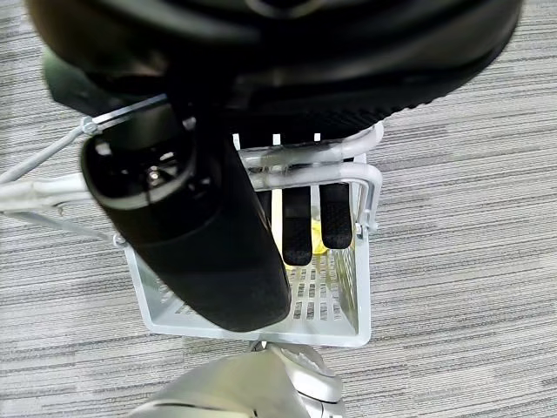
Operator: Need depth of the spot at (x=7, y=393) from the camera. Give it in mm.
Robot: 560 mm
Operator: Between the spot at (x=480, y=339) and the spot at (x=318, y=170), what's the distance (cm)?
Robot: 67.3 cm
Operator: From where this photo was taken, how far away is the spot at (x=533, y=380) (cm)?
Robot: 53.5 cm
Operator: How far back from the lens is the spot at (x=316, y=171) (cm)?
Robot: 10.9 cm
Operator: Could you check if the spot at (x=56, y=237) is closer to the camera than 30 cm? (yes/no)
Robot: No
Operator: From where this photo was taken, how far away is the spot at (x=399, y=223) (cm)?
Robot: 61.4 cm
